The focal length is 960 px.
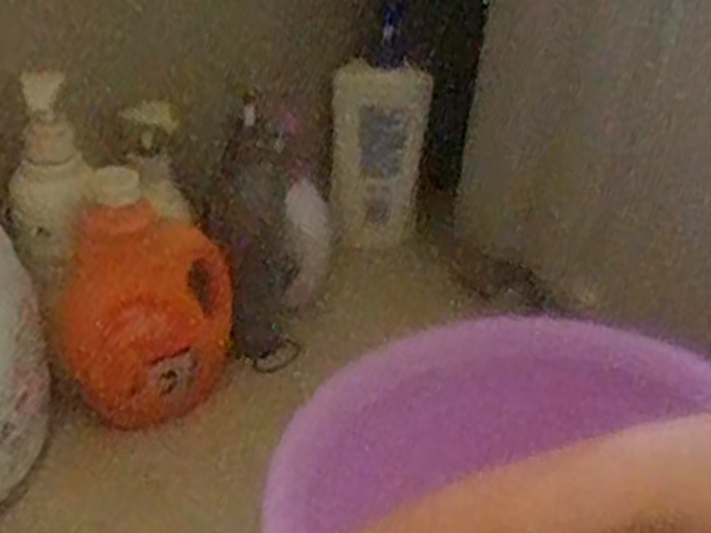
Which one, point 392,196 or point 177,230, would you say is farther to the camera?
point 392,196

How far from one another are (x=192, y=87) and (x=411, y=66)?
0.279 metres

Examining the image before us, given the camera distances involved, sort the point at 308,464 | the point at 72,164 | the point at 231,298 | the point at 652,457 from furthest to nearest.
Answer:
the point at 231,298, the point at 72,164, the point at 308,464, the point at 652,457

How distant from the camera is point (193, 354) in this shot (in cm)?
80.8

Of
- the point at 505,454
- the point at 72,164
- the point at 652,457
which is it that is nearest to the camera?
the point at 652,457

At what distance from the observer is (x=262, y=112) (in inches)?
31.94

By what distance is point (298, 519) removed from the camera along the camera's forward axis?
60.8 cm

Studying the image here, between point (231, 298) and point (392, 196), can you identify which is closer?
point (231, 298)

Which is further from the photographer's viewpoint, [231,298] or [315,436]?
[231,298]

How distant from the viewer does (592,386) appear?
0.734 metres

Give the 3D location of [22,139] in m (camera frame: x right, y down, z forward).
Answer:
(-0.254, -0.097, 0.743)

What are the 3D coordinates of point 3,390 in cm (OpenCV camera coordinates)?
(-25.5, 9.0, 70.8)

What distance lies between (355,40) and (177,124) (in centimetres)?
21.8

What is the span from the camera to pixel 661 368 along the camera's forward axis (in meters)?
0.716

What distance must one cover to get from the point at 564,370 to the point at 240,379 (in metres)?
0.291

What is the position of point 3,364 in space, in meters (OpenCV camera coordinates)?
(-0.255, 0.071, 0.707)

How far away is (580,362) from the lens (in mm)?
736

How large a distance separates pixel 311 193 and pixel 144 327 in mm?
234

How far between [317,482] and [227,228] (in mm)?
321

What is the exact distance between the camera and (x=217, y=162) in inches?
33.22

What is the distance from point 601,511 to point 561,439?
0.445 meters

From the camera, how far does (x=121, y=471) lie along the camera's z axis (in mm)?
799

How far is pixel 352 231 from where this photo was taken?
1.105 metres
